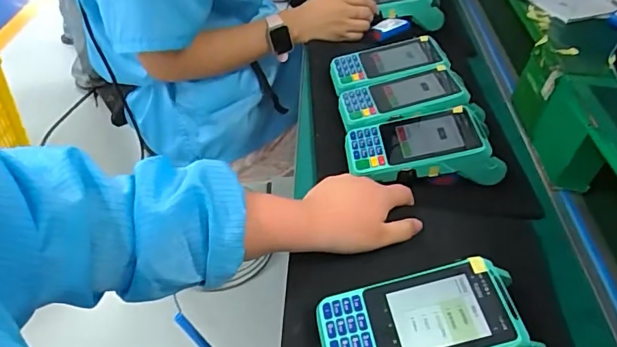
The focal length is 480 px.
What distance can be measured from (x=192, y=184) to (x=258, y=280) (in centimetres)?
103.3

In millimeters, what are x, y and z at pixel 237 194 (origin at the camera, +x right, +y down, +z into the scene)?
(-57, 17, 382)

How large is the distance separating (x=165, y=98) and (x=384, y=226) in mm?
495

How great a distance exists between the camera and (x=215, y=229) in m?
0.368

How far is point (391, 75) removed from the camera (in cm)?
62.4

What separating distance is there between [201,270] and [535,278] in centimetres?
33.5

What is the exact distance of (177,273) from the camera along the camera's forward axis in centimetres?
36.9

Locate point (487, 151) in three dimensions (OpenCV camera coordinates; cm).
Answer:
(18.7, -2.3, 49.9)

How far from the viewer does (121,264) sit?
34.5 centimetres

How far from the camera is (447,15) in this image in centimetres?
78.2

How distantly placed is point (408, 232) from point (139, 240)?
24.2 centimetres

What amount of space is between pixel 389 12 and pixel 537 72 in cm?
27.2

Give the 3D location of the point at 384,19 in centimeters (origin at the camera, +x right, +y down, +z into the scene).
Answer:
(12.6, -25.3, 78.3)

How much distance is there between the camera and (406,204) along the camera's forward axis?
1.556 feet

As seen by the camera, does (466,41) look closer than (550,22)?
No

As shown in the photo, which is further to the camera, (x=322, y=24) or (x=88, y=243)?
(x=322, y=24)

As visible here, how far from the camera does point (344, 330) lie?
1.233ft

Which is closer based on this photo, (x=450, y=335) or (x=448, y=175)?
(x=450, y=335)

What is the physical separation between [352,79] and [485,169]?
217mm

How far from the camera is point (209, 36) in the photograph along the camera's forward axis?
74.8cm

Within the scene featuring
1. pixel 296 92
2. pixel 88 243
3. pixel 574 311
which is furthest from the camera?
pixel 296 92

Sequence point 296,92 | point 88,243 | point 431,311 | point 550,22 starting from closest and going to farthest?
1. point 88,243
2. point 431,311
3. point 550,22
4. point 296,92

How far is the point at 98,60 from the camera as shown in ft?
2.619
